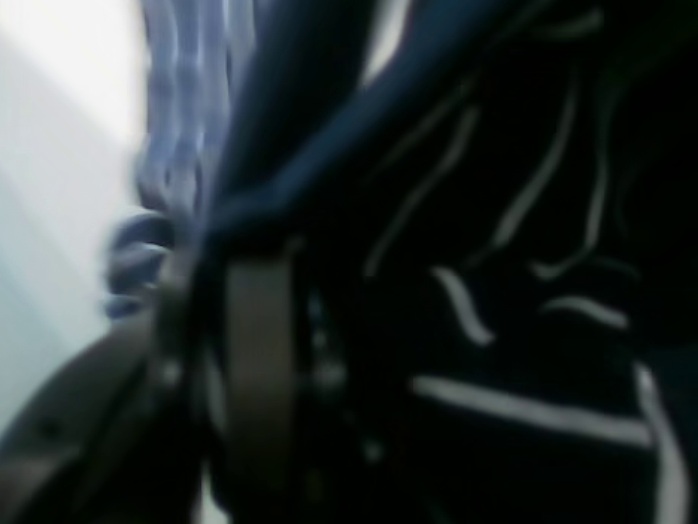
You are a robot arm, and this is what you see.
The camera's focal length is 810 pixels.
In this image, the depth of the point at (x=73, y=285) is roughly 635 mm.
Between the point at (x=187, y=61) and the point at (x=35, y=262), the one closer to the camera is the point at (x=187, y=61).
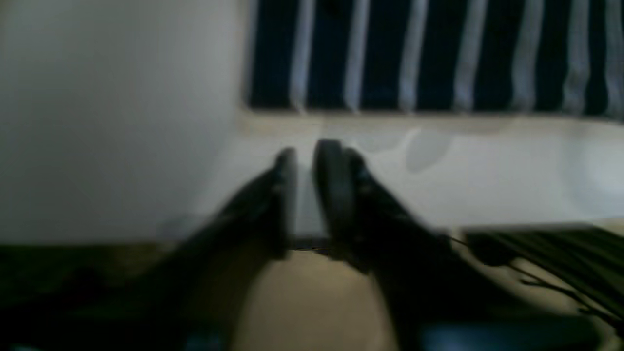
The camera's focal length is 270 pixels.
In this image, the depth of the point at (x=199, y=123) is roughly 130 mm.
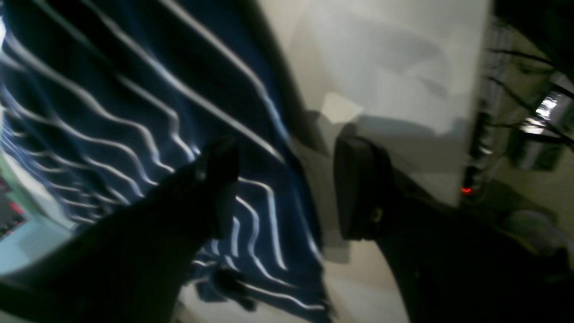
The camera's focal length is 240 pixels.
In this image, the depth of the point at (x=361, y=89) is roughly 103 mm.
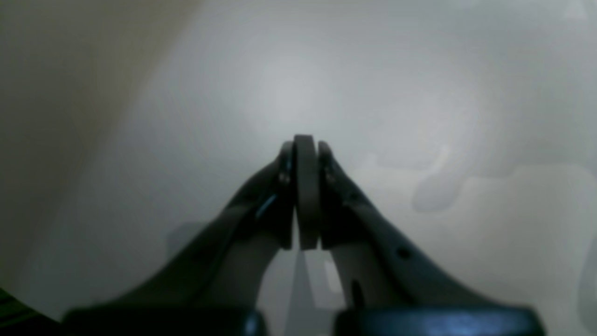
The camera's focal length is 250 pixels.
In this image, the depth of the point at (x=492, y=35) is roughly 135 mm.
